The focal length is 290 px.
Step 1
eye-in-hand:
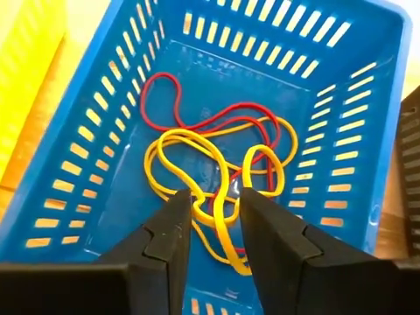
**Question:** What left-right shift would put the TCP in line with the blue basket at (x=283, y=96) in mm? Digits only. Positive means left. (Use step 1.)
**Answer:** -40

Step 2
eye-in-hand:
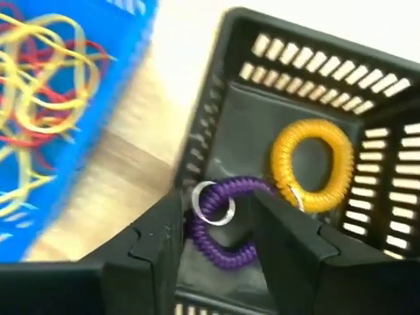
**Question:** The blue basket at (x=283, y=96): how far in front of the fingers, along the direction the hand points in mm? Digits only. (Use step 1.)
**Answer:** 68

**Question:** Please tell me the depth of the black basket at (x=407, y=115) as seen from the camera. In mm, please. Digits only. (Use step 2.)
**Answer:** 142

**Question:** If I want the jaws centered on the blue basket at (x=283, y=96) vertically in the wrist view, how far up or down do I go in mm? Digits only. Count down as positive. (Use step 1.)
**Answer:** -31

